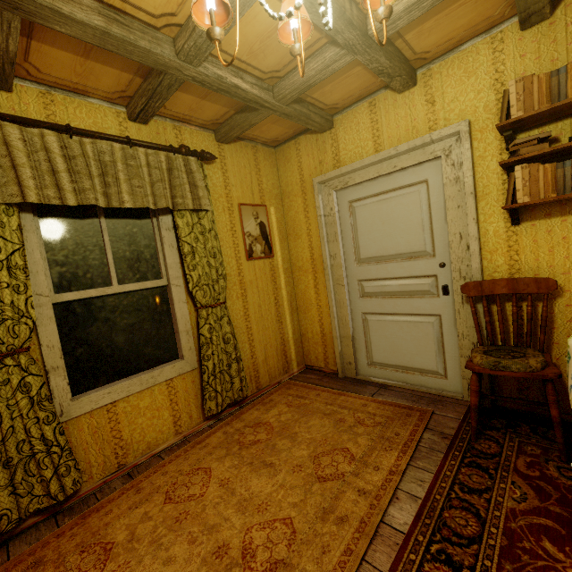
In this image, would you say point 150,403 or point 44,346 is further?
point 150,403

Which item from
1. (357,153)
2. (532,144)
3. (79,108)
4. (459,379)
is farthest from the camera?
(357,153)

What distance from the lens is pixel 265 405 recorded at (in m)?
2.99

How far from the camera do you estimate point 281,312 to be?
3.59m

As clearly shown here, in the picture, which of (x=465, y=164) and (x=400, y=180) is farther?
(x=400, y=180)

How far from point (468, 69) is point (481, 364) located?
2212mm

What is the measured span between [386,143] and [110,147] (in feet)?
7.69

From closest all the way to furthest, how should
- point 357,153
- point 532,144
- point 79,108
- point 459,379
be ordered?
1. point 532,144
2. point 79,108
3. point 459,379
4. point 357,153

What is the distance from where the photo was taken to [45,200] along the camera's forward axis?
1.83m

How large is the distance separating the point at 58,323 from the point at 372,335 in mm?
2839

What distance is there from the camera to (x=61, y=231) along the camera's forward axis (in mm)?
2102

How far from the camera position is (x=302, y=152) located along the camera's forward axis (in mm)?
3354

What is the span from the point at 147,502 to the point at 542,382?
2989 mm

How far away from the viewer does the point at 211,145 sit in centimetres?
295

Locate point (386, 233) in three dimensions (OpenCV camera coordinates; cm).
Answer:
(101, -53, 288)

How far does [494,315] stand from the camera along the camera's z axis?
7.65 feet

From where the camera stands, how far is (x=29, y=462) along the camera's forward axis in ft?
5.84

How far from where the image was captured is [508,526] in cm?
142

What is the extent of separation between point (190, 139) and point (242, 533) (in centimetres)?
312

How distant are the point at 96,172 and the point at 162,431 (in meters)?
2.14

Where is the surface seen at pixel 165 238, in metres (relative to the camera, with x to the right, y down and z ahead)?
(-1.08, -0.43, 2.56)

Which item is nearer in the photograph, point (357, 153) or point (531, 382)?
point (531, 382)

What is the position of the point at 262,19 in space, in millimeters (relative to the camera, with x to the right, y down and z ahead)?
(-142, -1602, 1718)
